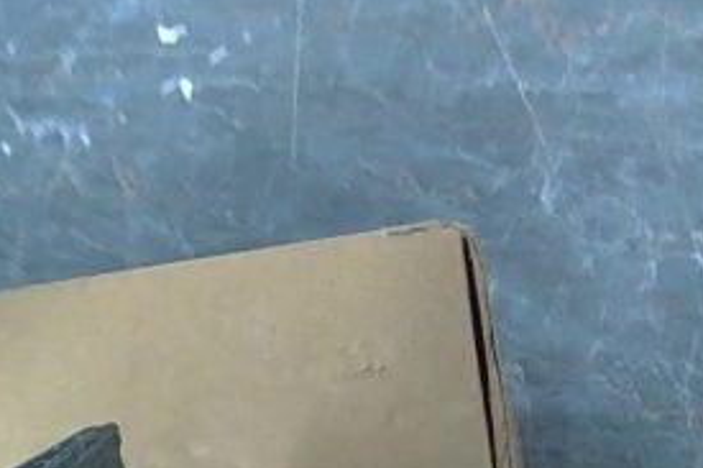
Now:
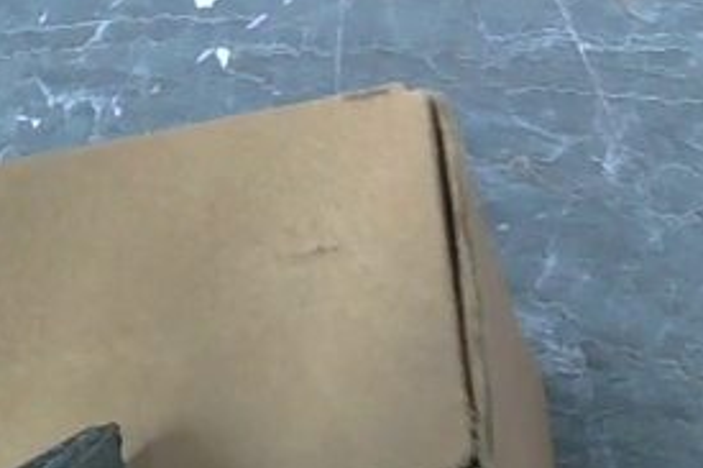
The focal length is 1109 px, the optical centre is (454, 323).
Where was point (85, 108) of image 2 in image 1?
[55, 136]
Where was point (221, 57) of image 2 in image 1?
[184, 89]
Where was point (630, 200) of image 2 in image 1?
[564, 229]
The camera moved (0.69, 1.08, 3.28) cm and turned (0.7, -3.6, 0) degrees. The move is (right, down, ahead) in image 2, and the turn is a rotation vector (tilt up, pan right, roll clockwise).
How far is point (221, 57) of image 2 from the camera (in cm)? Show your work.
In image 1: (184, 89)
Lens distortion: small
With the camera's turn undone = (184, 89) rotated by (-0.7, 3.6, 0) degrees = (257, 106)
Shift in y = 106 - 57 = 49 px
Pixels from centre = 106 - 323 = -217 px
Depth = (focal length · move down - pixels from centre · move ahead) / shift = (1109 · 1.08 - (-217) · 3.28) / 49 = (1197.72 - (-711.76)) / 49 = 1909.48 / 49 = 39.0 cm
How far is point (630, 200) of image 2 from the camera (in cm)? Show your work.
In image 1: (564, 229)
Lens distortion: small
With the camera's turn undone = (564, 229) rotated by (-0.7, 3.6, 0) degrees = (635, 242)
Shift in y = 242 - 200 = 42 px
Pixels from centre = 242 - 323 = -81 px
Depth = (focal length · move down - pixels from centre · move ahead) / shift = (1109 · 1.08 - (-81) · 3.28) / 42 = (1197.72 - (-265.68)) / 42 = 1463.4 / 42 = 34.8 cm
